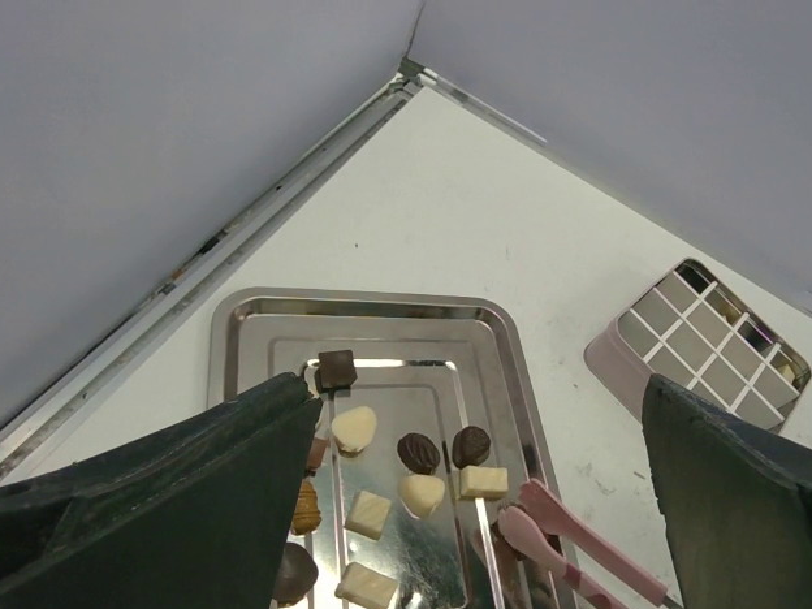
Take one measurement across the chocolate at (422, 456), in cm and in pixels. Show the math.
True span ≈ 3.4 cm
Edges: (403, 437), (435, 470)
Span in the image = sqrt((435 - 403)^2 + (470 - 437)^2) = 46 px
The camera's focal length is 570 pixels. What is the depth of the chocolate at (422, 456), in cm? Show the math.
Depth = focal length * true span / span in the image = 570 * 3.4 / 46 = 42.1 cm
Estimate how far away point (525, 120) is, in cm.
74.6
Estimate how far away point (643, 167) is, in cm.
72.7
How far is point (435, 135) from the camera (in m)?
0.664
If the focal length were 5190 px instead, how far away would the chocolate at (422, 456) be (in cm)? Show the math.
Depth = focal length * true span / span in the image = 5190 * 3.4 / 46 = 383.6 cm
